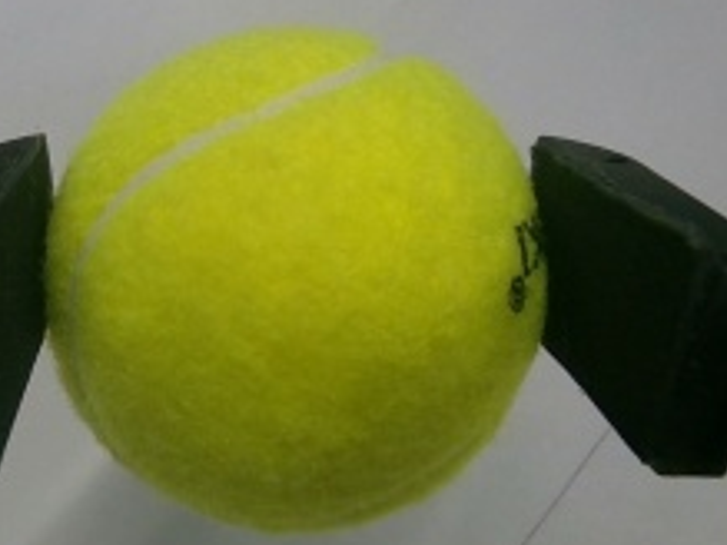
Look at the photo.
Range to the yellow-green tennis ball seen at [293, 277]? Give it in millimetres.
About 67 mm
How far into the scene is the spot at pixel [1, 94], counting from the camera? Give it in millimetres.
About 195 mm
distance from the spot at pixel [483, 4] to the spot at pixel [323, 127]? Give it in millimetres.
About 194 mm
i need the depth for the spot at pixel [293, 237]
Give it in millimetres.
About 67 mm
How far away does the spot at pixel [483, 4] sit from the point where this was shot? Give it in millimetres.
About 245 mm
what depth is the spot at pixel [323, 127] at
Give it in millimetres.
About 71 mm
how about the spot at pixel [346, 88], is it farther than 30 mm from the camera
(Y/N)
Y
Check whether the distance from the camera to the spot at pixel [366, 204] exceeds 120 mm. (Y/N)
N
